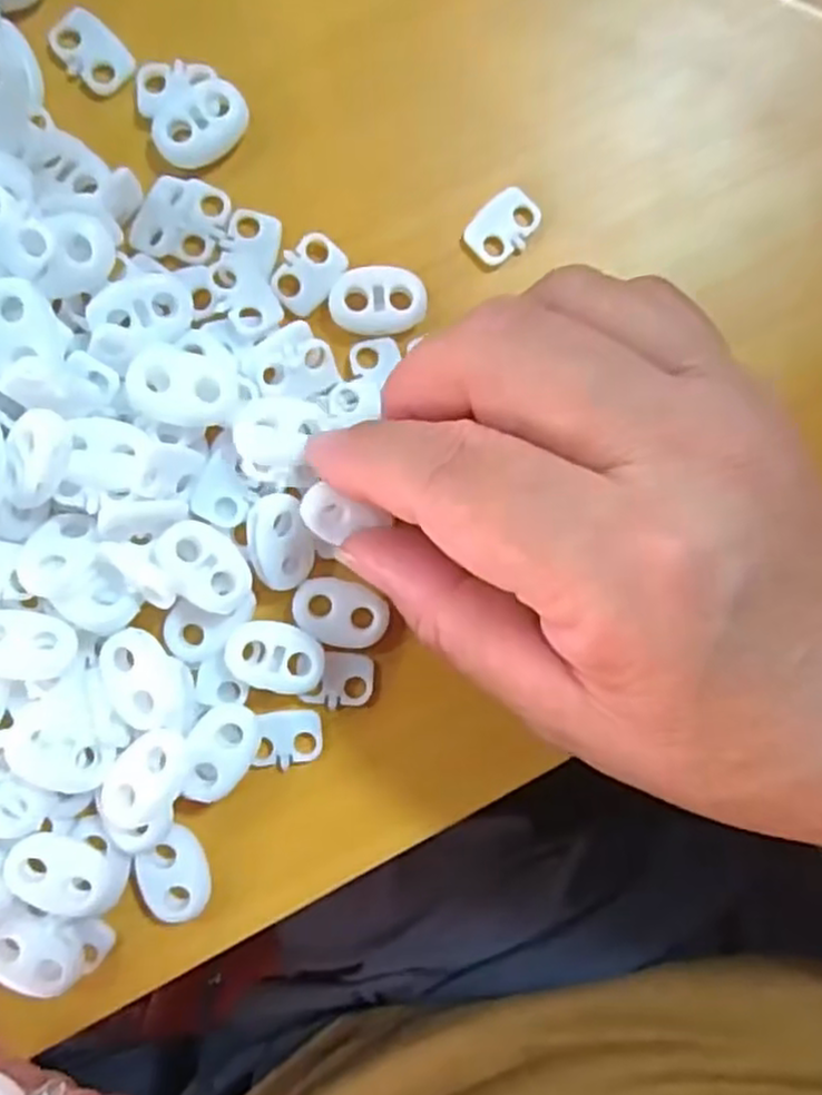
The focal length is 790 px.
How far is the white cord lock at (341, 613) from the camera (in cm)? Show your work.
Opposite edges: (291, 613), (390, 613)
Actual size ≈ 2.3 cm
Apparent size = 390 − 291 = 99 px
Depth = focal length × actual size / apparent size = 790 × 2.3 / 99 = 18.4 cm
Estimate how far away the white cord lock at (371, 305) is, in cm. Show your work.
Opposite edges: (328, 301), (427, 301)
Actual size ≈ 2.3 cm
Apparent size = 427 − 328 = 99 px
Depth = focal length × actual size / apparent size = 790 × 2.3 / 99 = 18.4 cm
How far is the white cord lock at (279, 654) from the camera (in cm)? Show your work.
Opposite edges: (223, 658), (324, 658)
Actual size ≈ 2.3 cm
Apparent size = 324 − 223 = 101 px
Depth = focal length × actual size / apparent size = 790 × 2.3 / 101 = 18.0 cm
